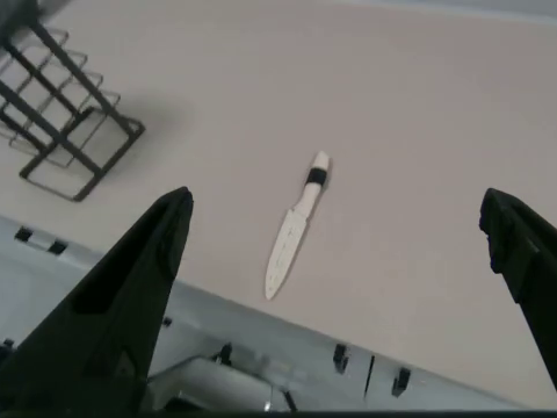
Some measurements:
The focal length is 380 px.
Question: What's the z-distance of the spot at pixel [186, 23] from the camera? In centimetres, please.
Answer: 66.9 cm

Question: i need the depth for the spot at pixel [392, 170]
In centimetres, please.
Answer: 44.9 cm

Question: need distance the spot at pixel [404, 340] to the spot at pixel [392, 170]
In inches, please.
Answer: 7.8 in

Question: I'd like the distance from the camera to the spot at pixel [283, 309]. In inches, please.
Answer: 15.7 in

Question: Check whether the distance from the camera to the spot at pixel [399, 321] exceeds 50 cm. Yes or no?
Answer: No

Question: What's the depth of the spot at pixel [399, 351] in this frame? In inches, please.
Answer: 14.0 in

